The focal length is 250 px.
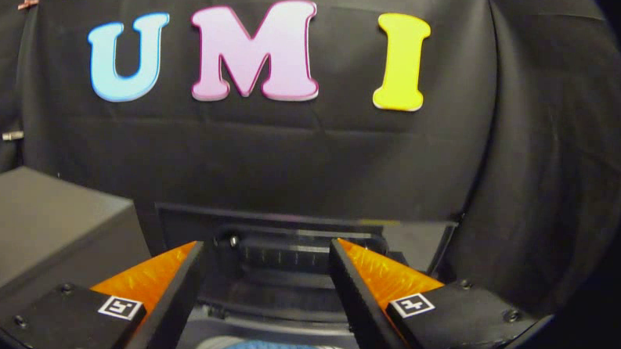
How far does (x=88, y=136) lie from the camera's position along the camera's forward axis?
675 millimetres

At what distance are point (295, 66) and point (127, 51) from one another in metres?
0.581

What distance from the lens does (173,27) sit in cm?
56.5

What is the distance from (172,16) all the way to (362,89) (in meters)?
0.662

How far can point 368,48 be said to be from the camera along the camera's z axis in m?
0.646

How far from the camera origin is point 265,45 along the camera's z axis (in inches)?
24.47

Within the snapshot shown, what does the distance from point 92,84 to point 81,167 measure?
41.1 cm

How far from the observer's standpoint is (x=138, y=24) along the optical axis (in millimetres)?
537

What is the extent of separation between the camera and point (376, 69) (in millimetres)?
673

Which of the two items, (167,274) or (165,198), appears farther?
(165,198)

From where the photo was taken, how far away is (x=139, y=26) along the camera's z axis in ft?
1.779

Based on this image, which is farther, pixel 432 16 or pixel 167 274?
pixel 432 16

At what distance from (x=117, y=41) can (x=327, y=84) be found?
0.746m

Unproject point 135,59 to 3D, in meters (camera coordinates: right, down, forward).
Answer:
(-0.564, -0.415, 0.589)

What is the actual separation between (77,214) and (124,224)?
0.235ft

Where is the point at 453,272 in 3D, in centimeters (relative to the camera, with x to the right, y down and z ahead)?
(55.6, 44.9, 77.0)

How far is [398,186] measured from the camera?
0.825 metres

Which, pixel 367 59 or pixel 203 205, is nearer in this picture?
pixel 367 59

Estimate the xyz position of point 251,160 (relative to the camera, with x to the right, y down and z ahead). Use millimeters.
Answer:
(-178, -46, 754)

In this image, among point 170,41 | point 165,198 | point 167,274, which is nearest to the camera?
point 167,274

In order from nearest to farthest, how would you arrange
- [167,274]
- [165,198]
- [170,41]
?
[167,274], [170,41], [165,198]

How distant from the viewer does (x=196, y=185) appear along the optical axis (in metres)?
0.775

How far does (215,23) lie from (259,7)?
145 millimetres
